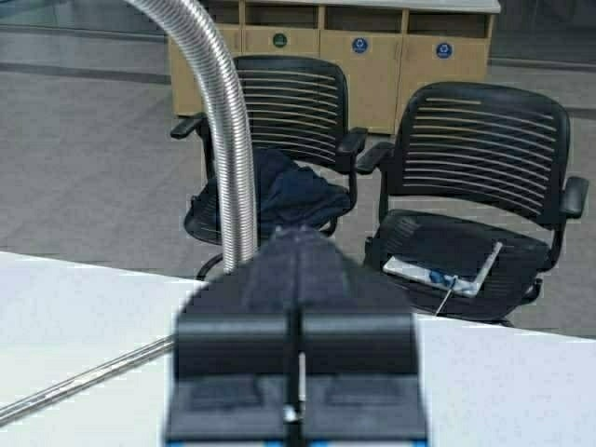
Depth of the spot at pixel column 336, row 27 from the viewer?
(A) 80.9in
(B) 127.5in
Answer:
(B)
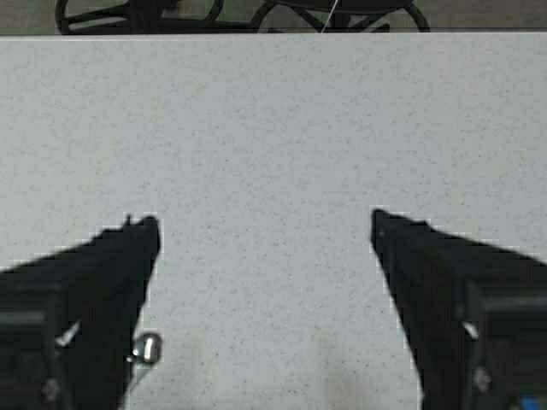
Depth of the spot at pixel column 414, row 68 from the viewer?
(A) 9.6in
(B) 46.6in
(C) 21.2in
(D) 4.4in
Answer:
(C)
